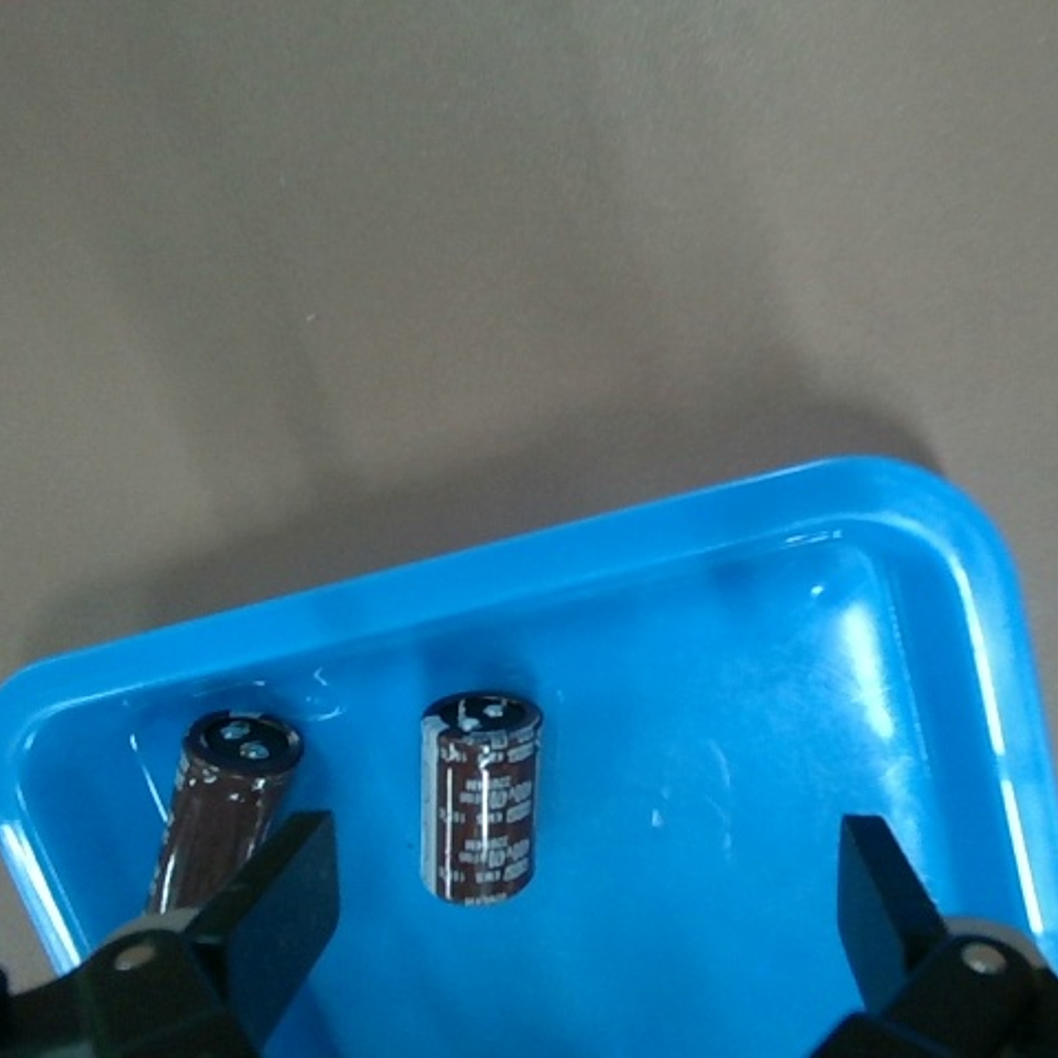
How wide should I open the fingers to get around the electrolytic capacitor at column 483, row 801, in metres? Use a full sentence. The span of the electrolytic capacitor at column 483, row 801 from edge to edge is 0.027m.
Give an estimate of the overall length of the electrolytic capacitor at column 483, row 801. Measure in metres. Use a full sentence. End to end, the electrolytic capacitor at column 483, row 801 spans about 0.052m.
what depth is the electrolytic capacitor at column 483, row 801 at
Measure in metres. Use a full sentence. The electrolytic capacitor at column 483, row 801 is at a depth of 0.203m.
